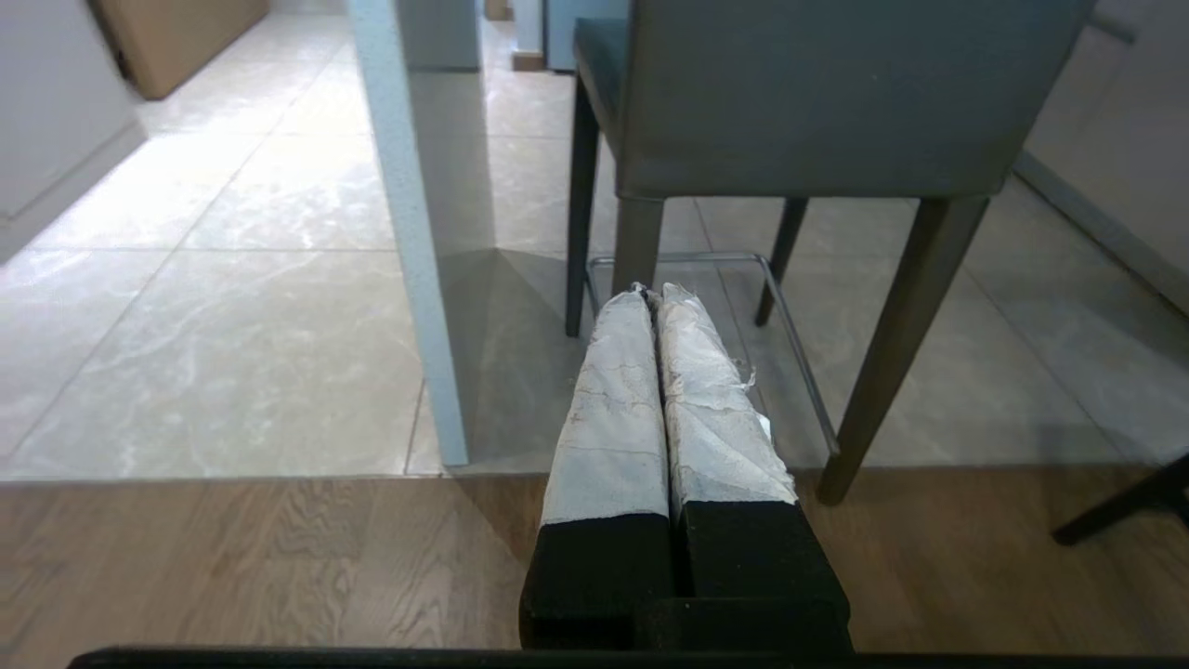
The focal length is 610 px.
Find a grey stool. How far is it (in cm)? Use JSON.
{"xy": [794, 100], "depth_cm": 49.7}
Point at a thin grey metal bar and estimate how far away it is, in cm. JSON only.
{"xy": [716, 258], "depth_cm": 120.2}
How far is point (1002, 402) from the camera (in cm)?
112.1
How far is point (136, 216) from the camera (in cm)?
142.1
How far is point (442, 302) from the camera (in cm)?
74.2
